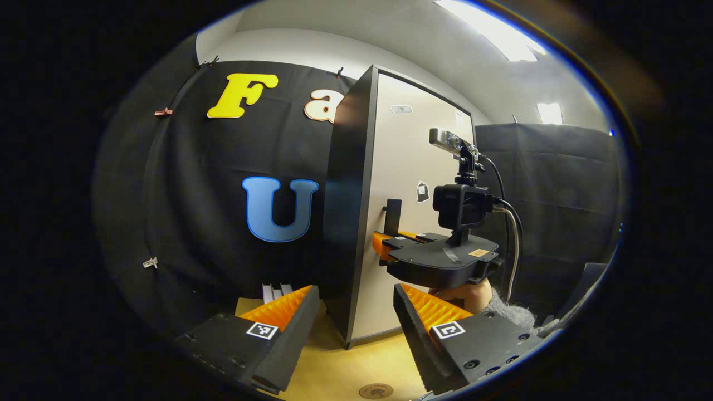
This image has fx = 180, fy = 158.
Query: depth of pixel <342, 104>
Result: I'd estimate 51.4 cm.
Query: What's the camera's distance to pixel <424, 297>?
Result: Maybe 11.1 cm.
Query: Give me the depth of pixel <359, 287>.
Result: Somewhere near 34.7 cm.
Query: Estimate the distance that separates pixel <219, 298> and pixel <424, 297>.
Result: ~96.9 cm
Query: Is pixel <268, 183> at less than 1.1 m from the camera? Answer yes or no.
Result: yes
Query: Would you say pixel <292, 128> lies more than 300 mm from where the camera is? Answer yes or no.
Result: yes
